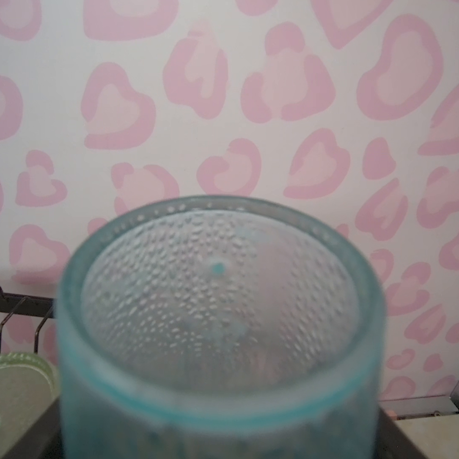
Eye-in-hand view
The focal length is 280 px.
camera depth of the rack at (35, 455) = 5.6 centimetres
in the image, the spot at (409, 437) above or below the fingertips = Below
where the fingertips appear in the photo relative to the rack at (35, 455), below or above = Above
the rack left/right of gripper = Left
